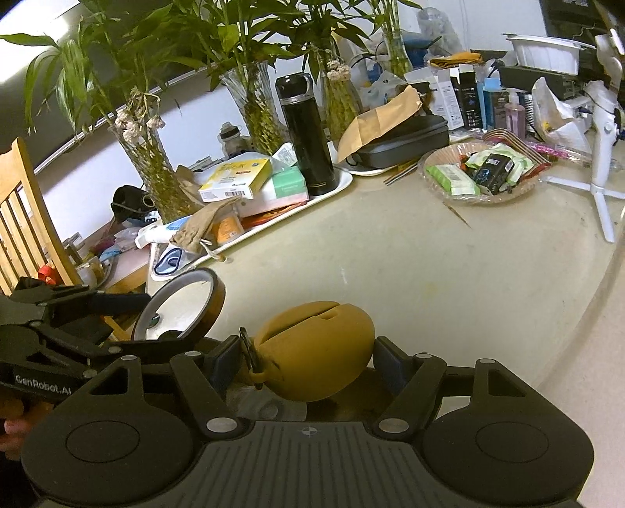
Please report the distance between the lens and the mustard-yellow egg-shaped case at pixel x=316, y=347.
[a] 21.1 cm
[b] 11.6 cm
b
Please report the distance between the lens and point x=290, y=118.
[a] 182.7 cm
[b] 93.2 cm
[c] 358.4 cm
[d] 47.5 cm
d
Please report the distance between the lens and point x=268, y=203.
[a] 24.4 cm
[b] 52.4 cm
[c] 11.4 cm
b
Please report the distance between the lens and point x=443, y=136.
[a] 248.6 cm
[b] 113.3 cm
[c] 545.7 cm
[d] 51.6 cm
d
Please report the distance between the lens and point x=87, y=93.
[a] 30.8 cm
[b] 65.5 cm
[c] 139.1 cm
a
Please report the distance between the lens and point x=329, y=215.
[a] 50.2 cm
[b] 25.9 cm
a
